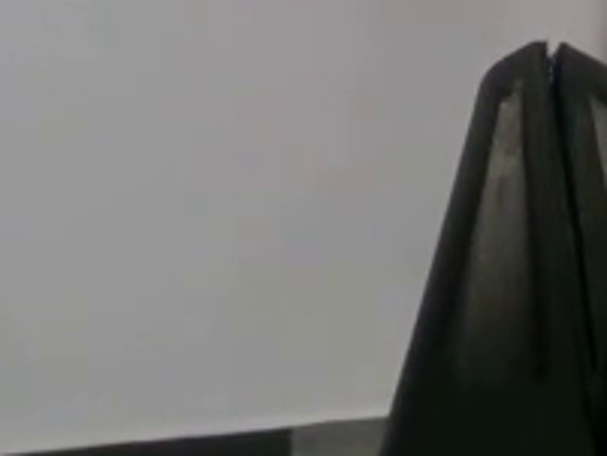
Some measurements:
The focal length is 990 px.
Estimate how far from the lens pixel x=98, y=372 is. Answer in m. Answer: approx. 0.998 m
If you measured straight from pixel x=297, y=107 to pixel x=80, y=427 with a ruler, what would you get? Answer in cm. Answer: approx. 47.7 cm
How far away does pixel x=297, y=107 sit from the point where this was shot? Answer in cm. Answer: approx. 75.0 cm
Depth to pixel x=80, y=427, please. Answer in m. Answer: approx. 1.065 m
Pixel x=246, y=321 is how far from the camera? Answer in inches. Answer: approx. 37.2 in
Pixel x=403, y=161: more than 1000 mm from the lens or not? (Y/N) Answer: N
